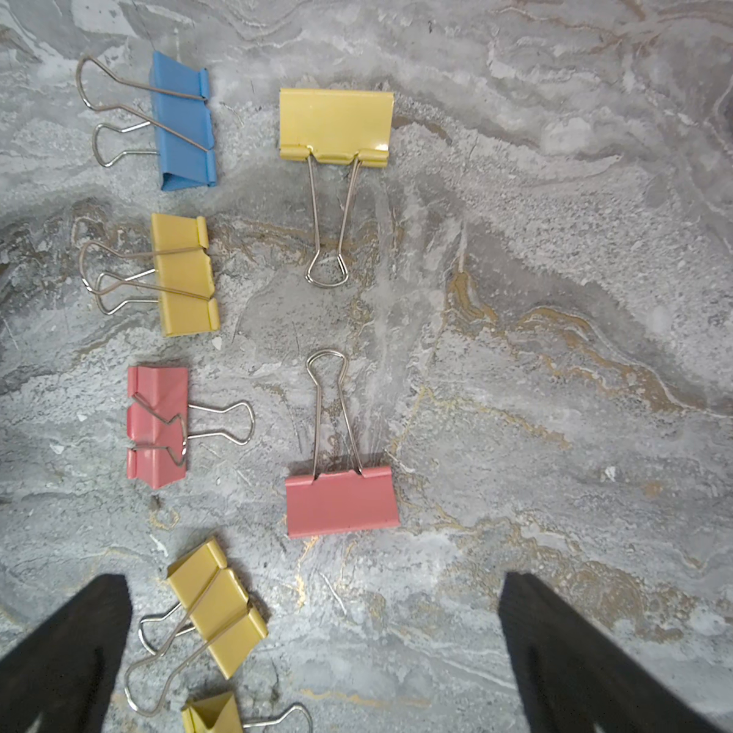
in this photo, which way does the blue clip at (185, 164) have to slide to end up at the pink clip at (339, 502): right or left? right
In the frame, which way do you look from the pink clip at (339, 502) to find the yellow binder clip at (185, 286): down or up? up
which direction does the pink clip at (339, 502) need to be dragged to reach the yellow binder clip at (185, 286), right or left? left
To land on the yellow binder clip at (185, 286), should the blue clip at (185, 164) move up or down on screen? down
